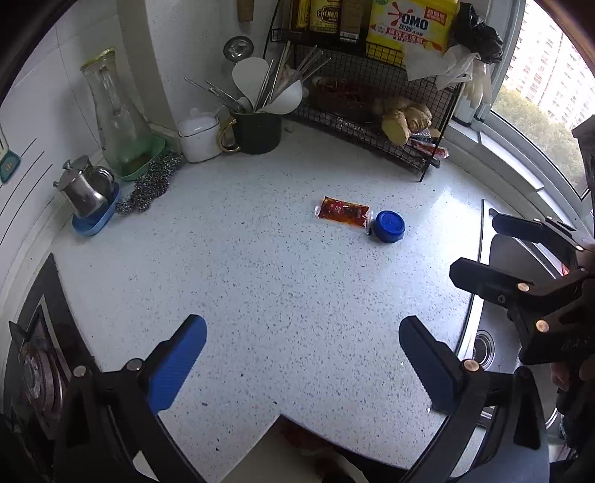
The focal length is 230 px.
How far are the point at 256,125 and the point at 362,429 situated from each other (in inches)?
17.29

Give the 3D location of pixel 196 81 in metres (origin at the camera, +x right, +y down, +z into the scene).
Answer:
(-0.191, -0.309, 0.298)

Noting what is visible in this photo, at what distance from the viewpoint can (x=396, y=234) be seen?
28.2cm

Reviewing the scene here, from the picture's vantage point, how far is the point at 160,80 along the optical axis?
0.814 ft

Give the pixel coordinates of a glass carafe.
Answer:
(115, 119)

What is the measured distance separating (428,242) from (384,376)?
201mm

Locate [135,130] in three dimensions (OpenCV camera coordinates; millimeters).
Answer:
(-303, -218, 290)

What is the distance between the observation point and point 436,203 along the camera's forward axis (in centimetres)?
33.8

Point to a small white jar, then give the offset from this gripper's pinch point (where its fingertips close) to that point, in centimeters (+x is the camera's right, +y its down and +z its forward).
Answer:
(198, 135), offset (-16.7, -22.2, 18.2)

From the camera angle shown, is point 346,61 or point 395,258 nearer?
point 395,258

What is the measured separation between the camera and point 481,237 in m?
0.307

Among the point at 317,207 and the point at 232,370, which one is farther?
the point at 317,207

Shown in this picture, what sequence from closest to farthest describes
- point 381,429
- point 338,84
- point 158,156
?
1. point 381,429
2. point 158,156
3. point 338,84

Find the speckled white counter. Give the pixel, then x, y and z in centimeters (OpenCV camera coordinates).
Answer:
(260, 282), at (-4.7, 3.9, 26.2)

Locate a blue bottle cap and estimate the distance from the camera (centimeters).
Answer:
[389, 226], 28.6 centimeters

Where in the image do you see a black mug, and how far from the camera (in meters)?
(257,132), 0.334 meters

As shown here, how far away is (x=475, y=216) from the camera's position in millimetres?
332

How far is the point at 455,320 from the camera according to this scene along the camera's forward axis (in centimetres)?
23.9

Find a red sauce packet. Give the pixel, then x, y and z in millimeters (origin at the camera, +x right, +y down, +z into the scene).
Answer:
[342, 211], at (59, -52, 309)

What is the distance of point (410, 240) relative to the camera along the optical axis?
297mm

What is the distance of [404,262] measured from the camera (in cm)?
28.0

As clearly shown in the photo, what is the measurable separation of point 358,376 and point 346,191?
260 mm

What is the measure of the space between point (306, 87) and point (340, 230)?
0.349 m
